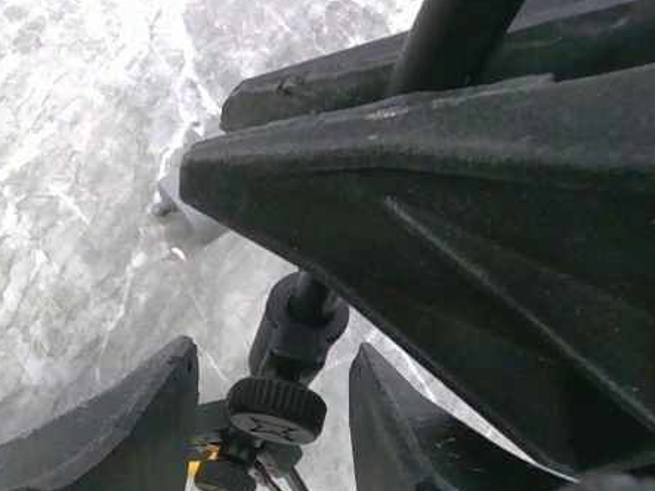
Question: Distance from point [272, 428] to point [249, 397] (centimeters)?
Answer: 1.1 centimeters

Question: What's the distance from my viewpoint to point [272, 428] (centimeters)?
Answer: 15.2 centimeters

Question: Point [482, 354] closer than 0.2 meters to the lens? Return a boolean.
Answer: true

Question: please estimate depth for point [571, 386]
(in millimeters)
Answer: 98 millimeters

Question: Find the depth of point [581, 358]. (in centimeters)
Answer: 8.2 centimeters

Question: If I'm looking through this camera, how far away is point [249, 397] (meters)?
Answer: 0.147 meters

